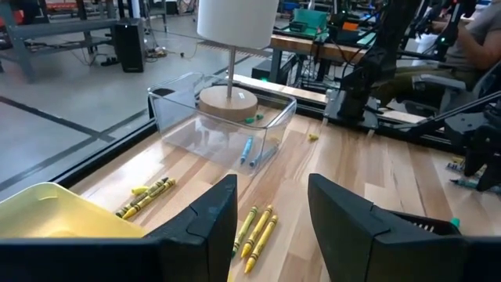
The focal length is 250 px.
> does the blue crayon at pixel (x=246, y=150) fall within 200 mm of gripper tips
No.
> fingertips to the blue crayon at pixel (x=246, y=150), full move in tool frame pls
Left 21 mm / down 95 mm / forward 281 mm.
